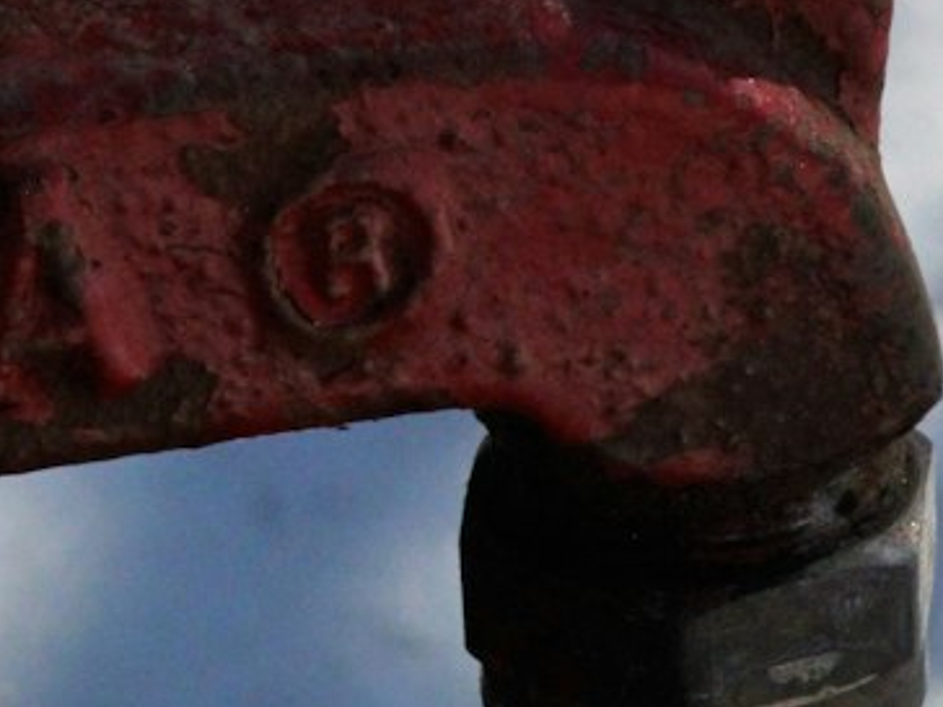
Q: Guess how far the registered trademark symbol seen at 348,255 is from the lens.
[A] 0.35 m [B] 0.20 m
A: A
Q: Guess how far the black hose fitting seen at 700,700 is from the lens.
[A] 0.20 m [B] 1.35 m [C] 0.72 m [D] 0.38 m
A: D
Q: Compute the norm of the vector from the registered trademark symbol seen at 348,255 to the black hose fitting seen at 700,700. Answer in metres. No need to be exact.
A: 0.05 m.
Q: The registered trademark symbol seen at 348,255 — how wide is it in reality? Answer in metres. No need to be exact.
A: 0.01 m.
